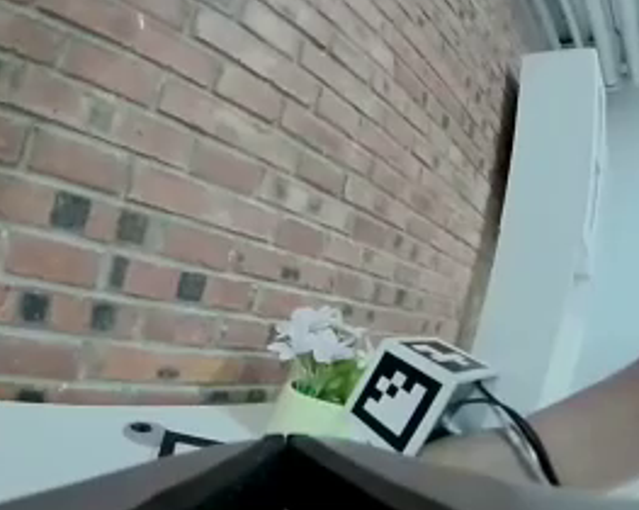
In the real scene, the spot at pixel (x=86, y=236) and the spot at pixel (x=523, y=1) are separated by 1.952 m, point to point.
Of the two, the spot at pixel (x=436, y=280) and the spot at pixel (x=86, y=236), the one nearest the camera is the spot at pixel (x=86, y=236).
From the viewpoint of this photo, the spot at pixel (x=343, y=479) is 0.085 m away.
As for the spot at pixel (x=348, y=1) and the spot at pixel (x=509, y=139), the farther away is the spot at pixel (x=509, y=139).
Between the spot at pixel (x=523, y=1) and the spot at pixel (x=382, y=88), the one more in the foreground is the spot at pixel (x=382, y=88).
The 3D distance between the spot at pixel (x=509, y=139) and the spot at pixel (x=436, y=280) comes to 0.708 m.
